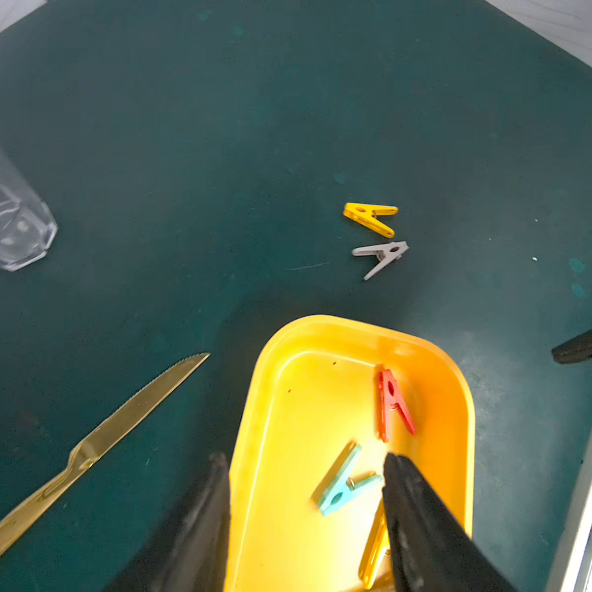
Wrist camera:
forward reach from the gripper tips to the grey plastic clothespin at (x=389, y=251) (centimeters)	25
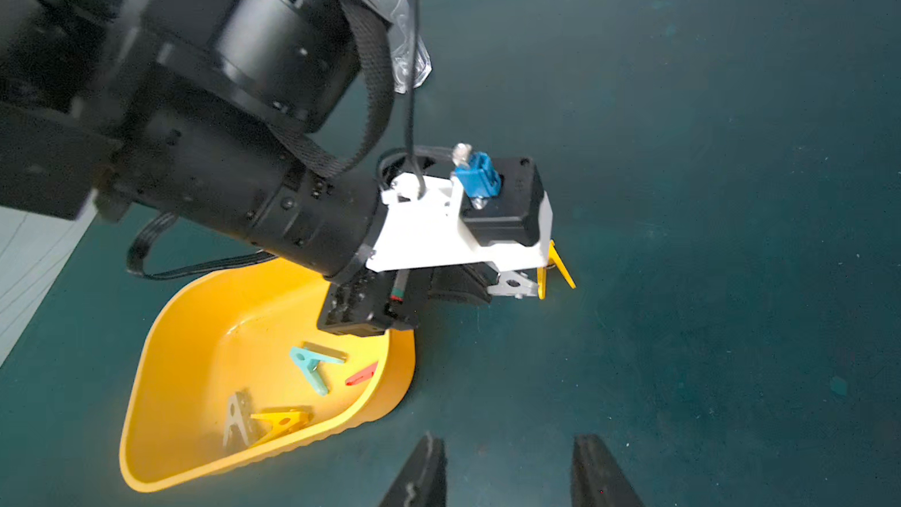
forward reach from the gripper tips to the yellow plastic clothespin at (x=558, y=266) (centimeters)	23
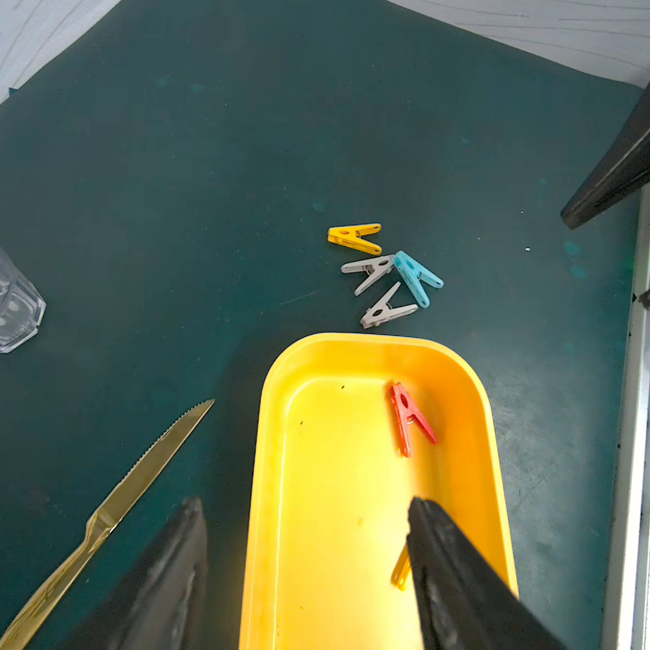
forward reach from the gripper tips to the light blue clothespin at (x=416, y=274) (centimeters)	27
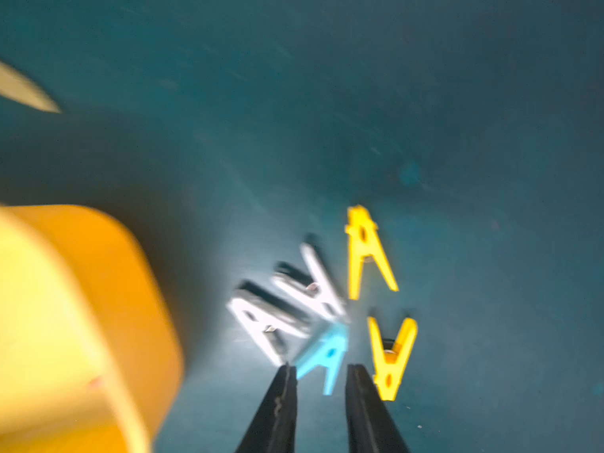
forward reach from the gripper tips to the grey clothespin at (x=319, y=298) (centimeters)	8
